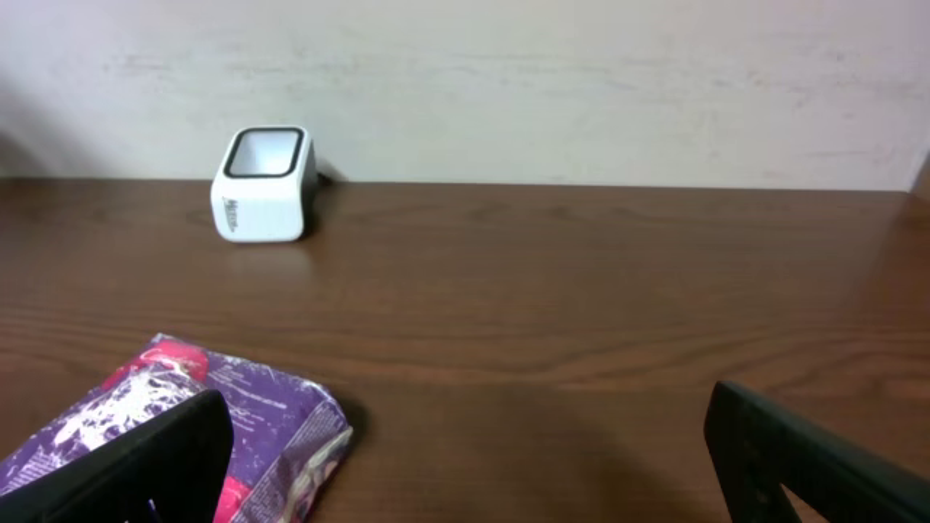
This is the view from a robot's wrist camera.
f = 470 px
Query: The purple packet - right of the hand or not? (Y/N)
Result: N
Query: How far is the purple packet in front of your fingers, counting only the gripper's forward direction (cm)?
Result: 9.4
